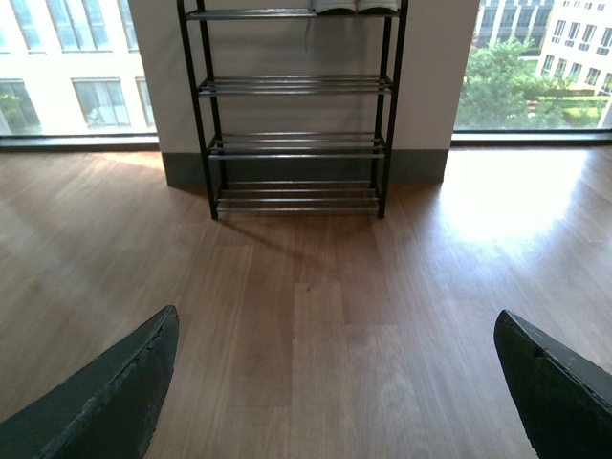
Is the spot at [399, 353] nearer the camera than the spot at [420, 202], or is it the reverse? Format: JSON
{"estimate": "spot at [399, 353]"}

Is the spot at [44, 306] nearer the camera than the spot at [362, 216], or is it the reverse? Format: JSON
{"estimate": "spot at [44, 306]"}

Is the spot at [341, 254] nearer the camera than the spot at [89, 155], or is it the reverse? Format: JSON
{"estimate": "spot at [341, 254]"}

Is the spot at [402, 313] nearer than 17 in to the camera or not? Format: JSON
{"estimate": false}

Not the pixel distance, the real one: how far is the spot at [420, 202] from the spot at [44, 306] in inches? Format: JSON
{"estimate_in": 42}

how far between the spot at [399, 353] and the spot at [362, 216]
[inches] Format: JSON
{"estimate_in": 21}

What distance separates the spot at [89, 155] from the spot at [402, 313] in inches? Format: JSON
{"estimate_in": 58}

